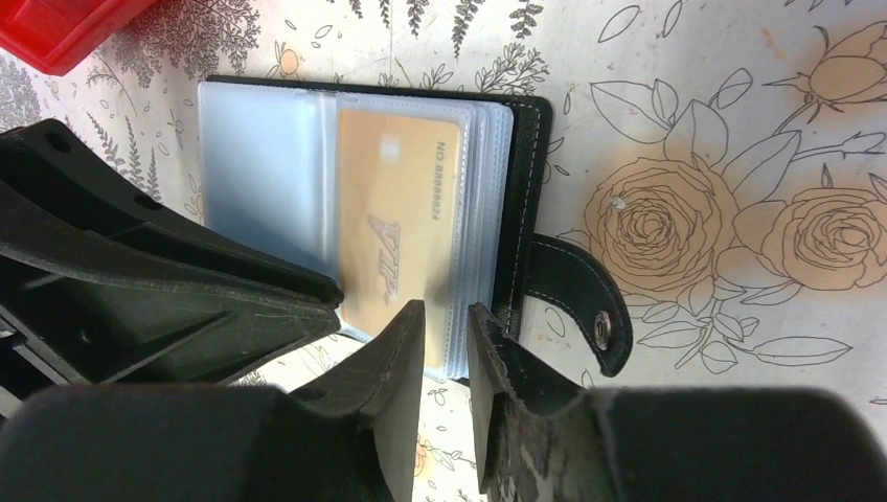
Operator: Give me the fingertip distance to the gold card at (399,151). Round it.
Robot: roughly 5 cm
Operator: Is the separation between the strap at (568,279) and the tool tip below 3 cm?
Robot: no
